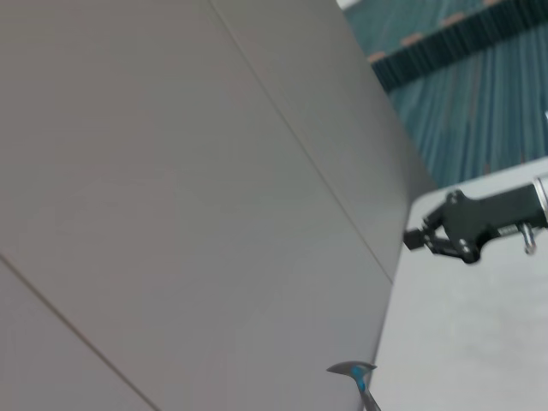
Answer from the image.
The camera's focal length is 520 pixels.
Q1. Tell me the distance between the camera and the surface at (128,296). No need to be exact. Tell me briefly.
A1. Maybe 18 inches.

Q2. Next: the surface at (479,79) or the surface at (500,145), which is closer to the camera? Tell me briefly.
A2. The surface at (500,145).

Q3. Work out how far the surface at (546,29) is from the surface at (128,296). No need to be exact. Tell me briefly.
A3. Close to 73 inches.

Q4. Report the depth value at the surface at (546,29). No need to be exact. Tell me briefly.
A4. Close to 71 inches.

Q5. How far is the surface at (48,307) from where the picture was taken? No need to be exact. Tell me briefly.
A5. 16 inches.

Q6. What's the z-distance of the surface at (233,360) from the camera? No need to be exact. Tell me briefly.
A6. Somewhere near 22 inches.

Q7. Any idea how far the surface at (479,79) is from the surface at (500,145)? No need to be exact. Tell me briefly.
A7. Approximately 18 inches.

Q8. How far off is the surface at (510,339) from whoever took this picture? No need to be exact. Tell me briefly.
A8. Estimated at 24 inches.

